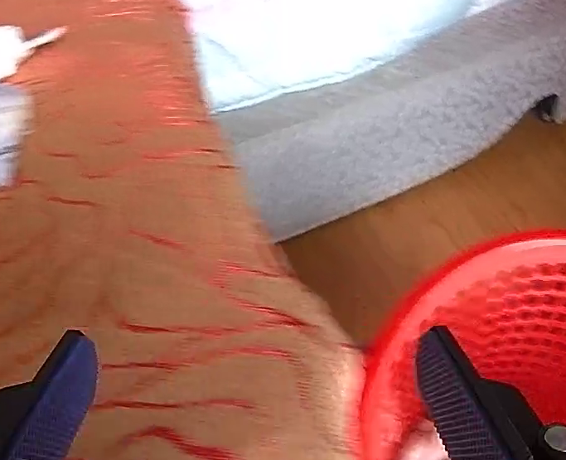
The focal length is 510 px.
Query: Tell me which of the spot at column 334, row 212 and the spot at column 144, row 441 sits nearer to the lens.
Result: The spot at column 144, row 441.
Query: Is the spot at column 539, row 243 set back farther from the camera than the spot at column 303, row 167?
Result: No.
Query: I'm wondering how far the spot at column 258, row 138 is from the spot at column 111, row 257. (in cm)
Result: 59.5 cm.
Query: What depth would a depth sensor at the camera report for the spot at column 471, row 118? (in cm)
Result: 90.9 cm.
